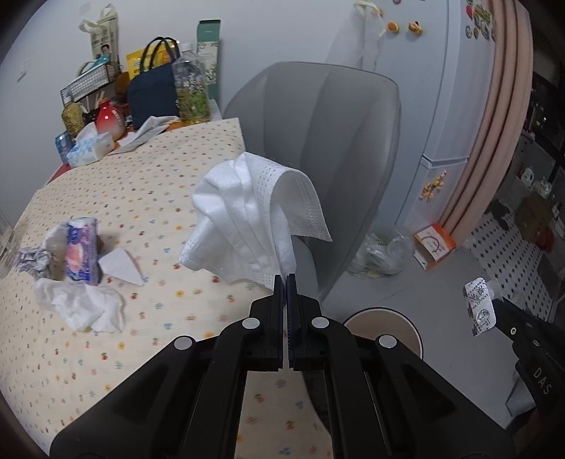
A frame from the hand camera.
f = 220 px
Q1. Which is the more faraway one, point <255, 302> or point <240, 97>? Answer in a sentence.
A1. Of point <255, 302> and point <240, 97>, the one sitting further away is point <240, 97>.

Q2. distance from camera to point <373, 98>? Answer in a sentence.
A2. Measured from the camera, point <373, 98> is 33.2cm away.

Q3. What's the z-distance of point <296, 94> from the camera? Answer in a sentence.
A3. The estimated depth of point <296, 94> from the camera is 46.7cm.

Q4. Pick the nearer of point <213, 136> and point <362, 297>. Answer in a sentence.
A4. Between point <213, 136> and point <362, 297>, the one more in the foreground is point <213, 136>.

Q5. Could you work out the distance between point <105, 310> and point <213, 136>? Answer in a sentence.
A5. Measured in 3D, the distance from point <105, 310> to point <213, 136> is 39.1cm.

Q6. dist point <373, 98> to point <240, 97>? Answer in a sentence.
A6. The 3D distance between point <373, 98> and point <240, 97> comes to 35.1cm.

Q7. Give me the depth of point <105, 310>. Answer in a sentence.
A7. In camera coordinates, point <105, 310> has a depth of 14.6cm.

